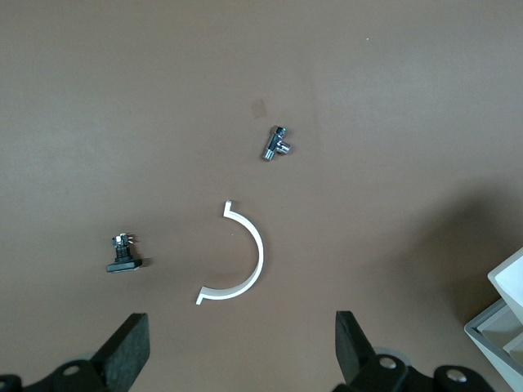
Give me the side offset to the white curved clip, measured from the fingertips. -> Left: 91 millimeters
How far must you still advance to be level with the white curved clip? -> Approximately 393 millimeters
